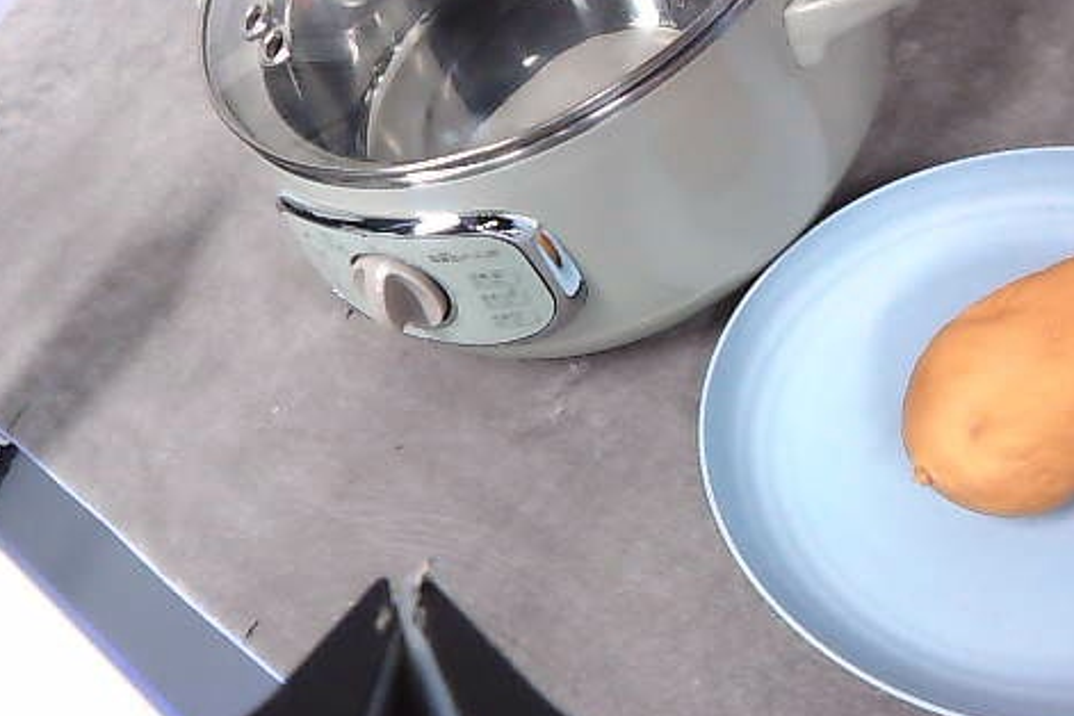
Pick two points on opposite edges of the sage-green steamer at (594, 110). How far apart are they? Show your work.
Actual size ≈ 24.2 cm
Opposite edges: (215, 110), (874, 110)
Apparent size = 874 - 215 = 659 px
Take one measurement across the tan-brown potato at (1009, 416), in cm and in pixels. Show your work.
Actual size ≈ 6.9 cm
Opposite edges: (1009, 283), (1009, 516)
Apparent size = 516 - 283 = 233 px
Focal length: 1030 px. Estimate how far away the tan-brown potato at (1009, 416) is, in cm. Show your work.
Depth = focal length * actual size / apparent size = 1030 * 6.9 / 233 = 30.5 cm
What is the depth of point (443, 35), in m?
0.470
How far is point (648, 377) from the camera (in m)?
0.411
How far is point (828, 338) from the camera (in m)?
0.377
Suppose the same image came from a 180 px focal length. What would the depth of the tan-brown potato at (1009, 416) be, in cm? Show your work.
Depth = focal length * actual size / apparent size = 180 * 6.9 / 233 = 5.3 cm
